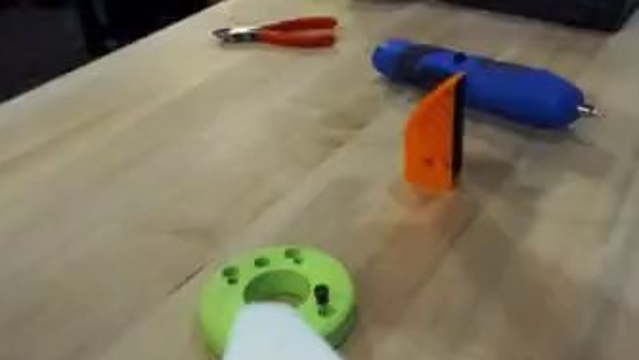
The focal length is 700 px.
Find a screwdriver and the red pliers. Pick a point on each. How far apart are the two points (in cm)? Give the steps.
Screwdriver: pixel (519, 92), depth ≈ 58.1 cm
Red pliers: pixel (305, 31), depth ≈ 77.4 cm
Gap in the image plane ≈ 23.5 cm
Depth gap = 77.4 - 58.1 = 19.3 cm
Distance = sqrt(gap in the image plane^2 + depth gap^2) = sqrt(23.5^2 + 19.3^2) = 30.4 cm
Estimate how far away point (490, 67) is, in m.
0.602
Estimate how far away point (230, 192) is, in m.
0.519
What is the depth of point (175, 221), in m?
0.490
